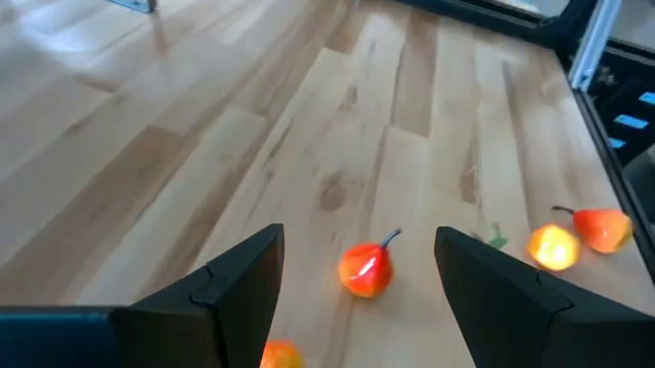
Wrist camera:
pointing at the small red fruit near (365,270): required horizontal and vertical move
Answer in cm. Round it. 1 cm to the right, 5 cm down
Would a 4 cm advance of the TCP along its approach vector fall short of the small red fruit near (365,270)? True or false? true
